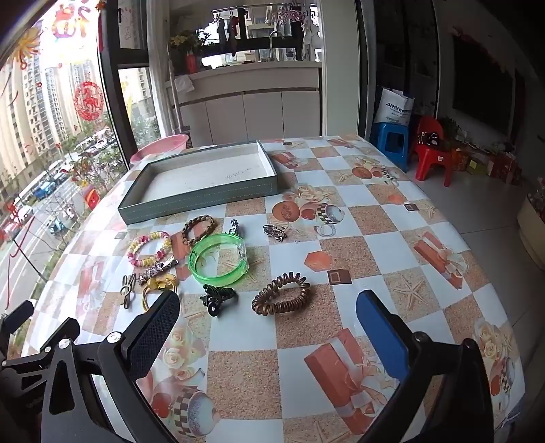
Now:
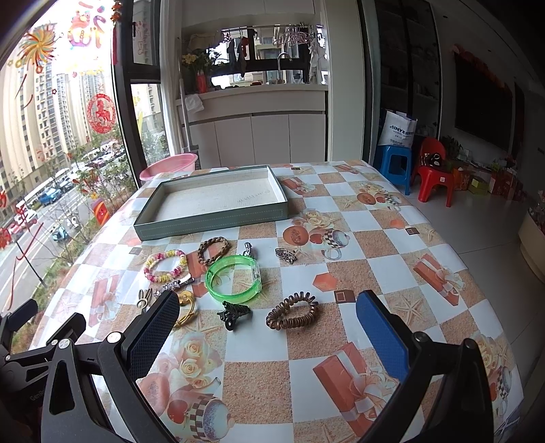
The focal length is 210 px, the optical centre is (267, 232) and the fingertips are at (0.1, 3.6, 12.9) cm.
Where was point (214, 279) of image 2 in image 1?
[198, 261]
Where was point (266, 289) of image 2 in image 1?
[253, 269]
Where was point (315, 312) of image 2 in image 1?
[306, 295]
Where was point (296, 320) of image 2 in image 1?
[285, 304]
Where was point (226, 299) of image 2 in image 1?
[209, 282]
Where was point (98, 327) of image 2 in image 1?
[84, 317]
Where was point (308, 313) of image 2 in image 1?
[298, 296]
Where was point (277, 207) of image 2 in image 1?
[266, 181]
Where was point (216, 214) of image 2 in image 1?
[202, 191]
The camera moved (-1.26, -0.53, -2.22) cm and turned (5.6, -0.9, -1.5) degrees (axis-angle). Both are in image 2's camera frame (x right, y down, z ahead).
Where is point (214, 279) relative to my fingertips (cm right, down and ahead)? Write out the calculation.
In image 1: (198, 261)
Lens distortion: small
Corrected for the turn = (198, 261) rotated by (-5.6, 0.9, 1.5) degrees = (199, 280)
Disparity in x = 199 − 214 = -15 px
Pixels from centre = 199 − 267 = -68 px
Depth = (focal length × move right − pixels from centre × move ahead) / disparity = (210 × (-1.26) − (-68) × (-2.22)) / (-15) = (-264.6 − 150.96) / (-15) = -415.56 / (-15) = 27.7 cm
Right of the camera ≈ -7.2 cm
Down from the camera ≈ 6.5 cm
From the fingertips = (right, down, depth) − fingertips = (-7.2, 6.5, 27.7) − (0.1, 3.6, 12.9) = (-7.3, 2.9, 14.8) cm
Between the fingers? no
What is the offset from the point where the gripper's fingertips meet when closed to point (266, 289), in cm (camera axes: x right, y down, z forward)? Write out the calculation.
In image 1: (253, 269)
Lens distortion: small
Corrected for the turn = (253, 269) rotated by (-5.6, 0.9, 1.5) degrees = (255, 290)
Disparity in x = 255 − 266 = -11 px
Pixels from centre = 255 − 267 = -12 px
Depth = (focal length × move right − pixels from centre × move ahead) / disparity = (210 × (-1.26) − (-12) × (-2.22)) / (-11) = (-264.6 − 26.64) / (-11) = -291.24 / (-11) = 26.5 cm
Right of the camera ≈ -0.1 cm
Down from the camera ≈ 7.4 cm
From the fingertips = (right, down, depth) − fingertips = (-0.1, 7.4, 26.5) − (0.1, 3.6, 12.9) = (-0.2, 3.8, 13.6) cm
Between the fingers? no
